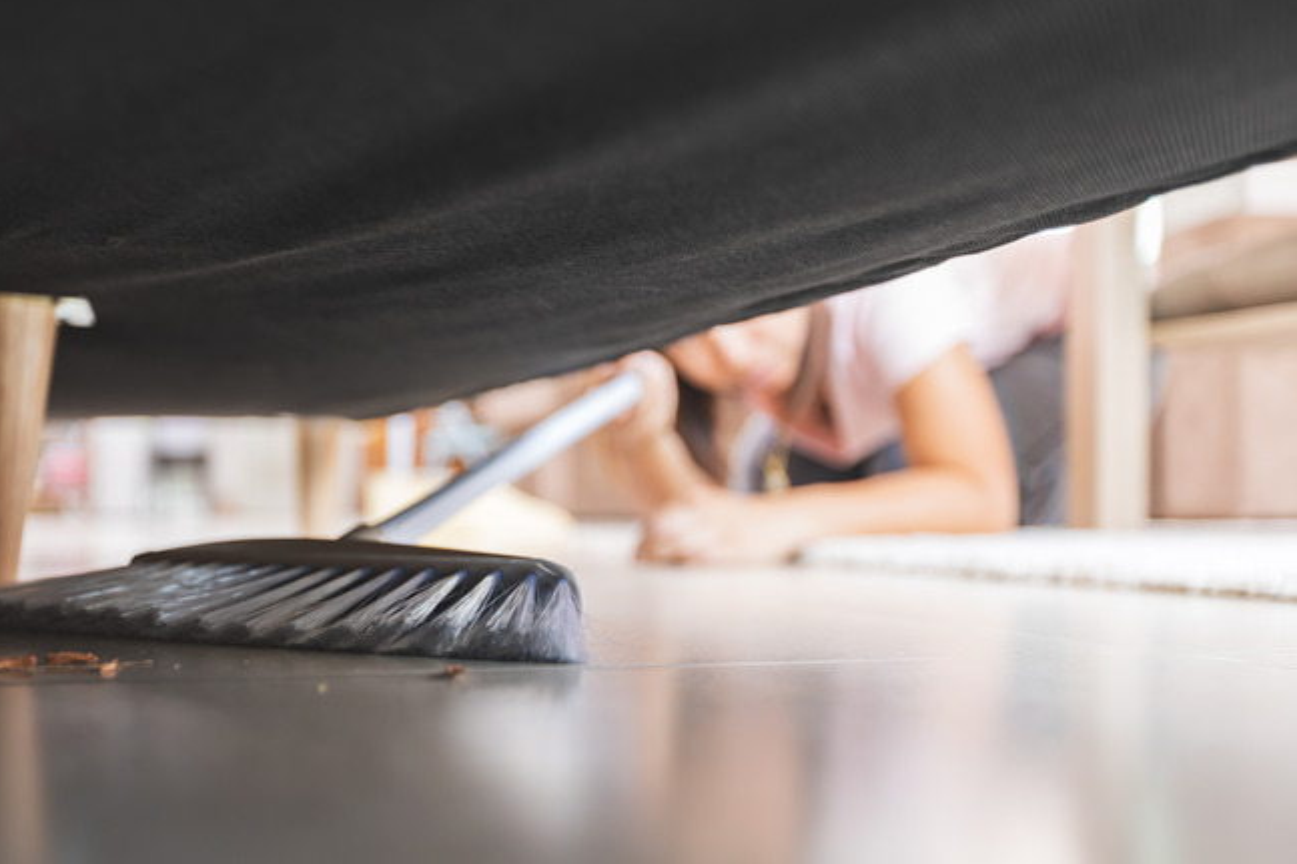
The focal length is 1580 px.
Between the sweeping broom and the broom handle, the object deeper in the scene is the broom handle.
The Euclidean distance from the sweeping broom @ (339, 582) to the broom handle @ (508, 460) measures 320 millimetres.
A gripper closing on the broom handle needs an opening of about 23 millimetres.
